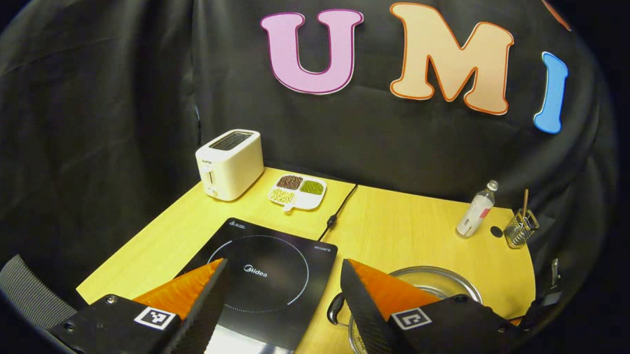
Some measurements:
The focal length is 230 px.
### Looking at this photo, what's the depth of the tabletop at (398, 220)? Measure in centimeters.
59.2 centimeters

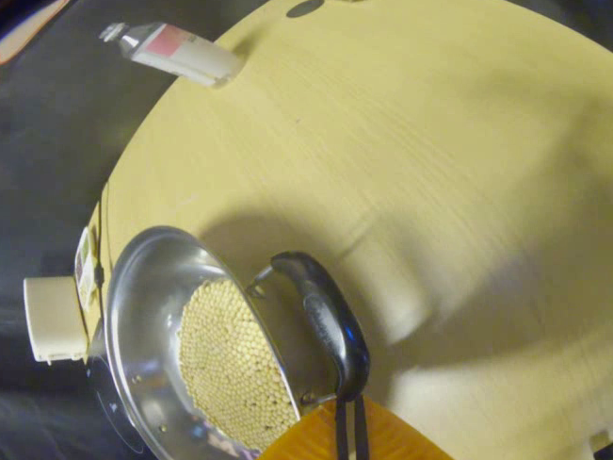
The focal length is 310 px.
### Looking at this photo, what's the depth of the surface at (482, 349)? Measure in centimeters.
14.1 centimeters

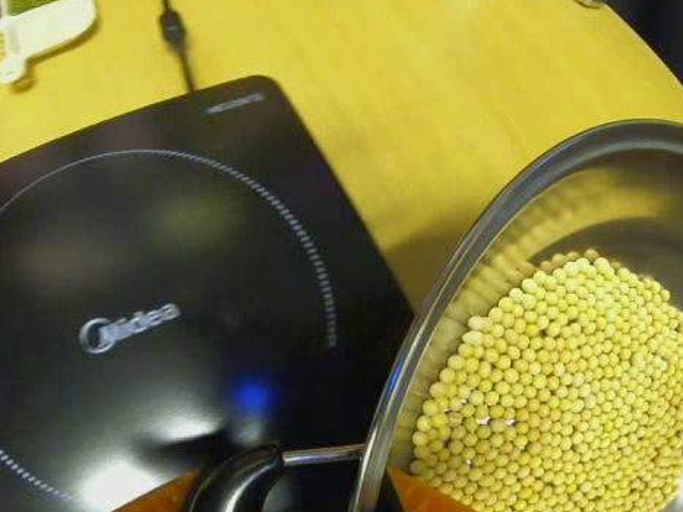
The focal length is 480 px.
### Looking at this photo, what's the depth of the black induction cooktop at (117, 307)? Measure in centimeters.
16.3 centimeters

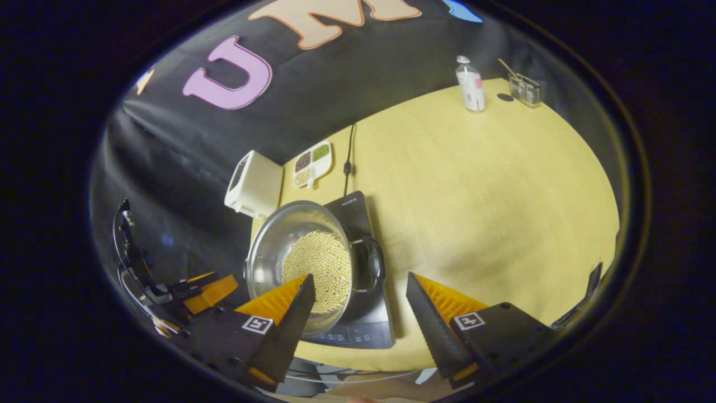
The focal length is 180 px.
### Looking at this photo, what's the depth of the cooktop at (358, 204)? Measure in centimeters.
33.1 centimeters

